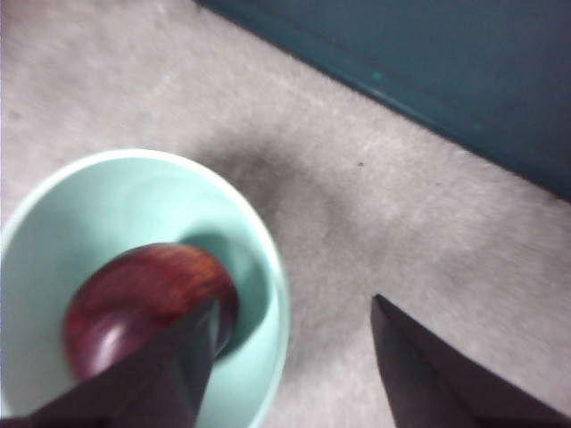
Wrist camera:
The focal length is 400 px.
[request] Find the real distance, not the image one, between point 350,132 and point 420,162. Measure in cm.
[reply] They're about 3.5 centimeters apart.
[request] At what distance from the camera does point 67,217 appear? Measure in cm.
[reply] 17.2 centimeters, roughly.
[request] Estimate how far from the lens point 435,295 is. Measure in cm.
[reply] Somewhere near 17.1 centimeters.
[request] Can you tell how far point 466,164 is from the camera? Measure in cm.
[reply] The camera is 17.3 centimeters from point 466,164.
[request] Estimate how far from the lens point 466,59 is. Measure in cm.
[reply] I'd estimate 17.5 centimeters.
[request] Looking at this photo, what's the depth of point 350,132? Measure in cm.
[reply] 18.6 centimeters, roughly.
[request] Need depth of point 334,193 from the camera. Measure in cm.
[reply] 18.5 centimeters or so.
